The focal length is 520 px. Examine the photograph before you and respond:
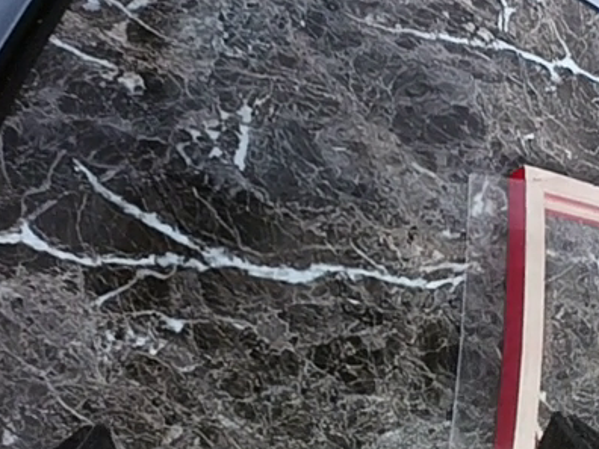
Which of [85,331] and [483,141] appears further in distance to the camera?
[483,141]

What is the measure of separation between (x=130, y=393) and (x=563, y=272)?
27.2cm

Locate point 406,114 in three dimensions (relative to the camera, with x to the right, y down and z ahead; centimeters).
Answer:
(6.6, -6.8, 31.3)

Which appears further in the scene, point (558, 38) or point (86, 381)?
point (558, 38)

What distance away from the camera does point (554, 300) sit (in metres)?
0.306

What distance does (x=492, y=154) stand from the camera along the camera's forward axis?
0.322 meters

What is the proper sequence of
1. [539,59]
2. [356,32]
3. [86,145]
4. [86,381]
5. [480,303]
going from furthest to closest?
1. [539,59]
2. [356,32]
3. [480,303]
4. [86,145]
5. [86,381]

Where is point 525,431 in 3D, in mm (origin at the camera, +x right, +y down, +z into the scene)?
(126, 119, 259)

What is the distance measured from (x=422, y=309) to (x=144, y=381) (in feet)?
0.504

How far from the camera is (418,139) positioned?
0.310m

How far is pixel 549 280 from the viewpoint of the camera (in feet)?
1.015

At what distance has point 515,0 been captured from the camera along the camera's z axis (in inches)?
14.49

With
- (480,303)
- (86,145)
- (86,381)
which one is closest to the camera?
(86,381)

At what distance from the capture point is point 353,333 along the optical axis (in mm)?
271

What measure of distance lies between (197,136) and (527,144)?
0.220 m

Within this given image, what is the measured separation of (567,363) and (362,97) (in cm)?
21.7

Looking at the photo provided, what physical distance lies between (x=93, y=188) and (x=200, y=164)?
0.194 ft

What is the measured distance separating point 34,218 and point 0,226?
1.9 cm

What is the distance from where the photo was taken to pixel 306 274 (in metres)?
0.273

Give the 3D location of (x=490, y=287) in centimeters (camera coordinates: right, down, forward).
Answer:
(11.5, 3.9, 29.7)

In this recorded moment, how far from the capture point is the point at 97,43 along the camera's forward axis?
276 millimetres

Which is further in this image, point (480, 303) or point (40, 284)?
point (480, 303)

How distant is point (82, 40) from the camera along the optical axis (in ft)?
0.900
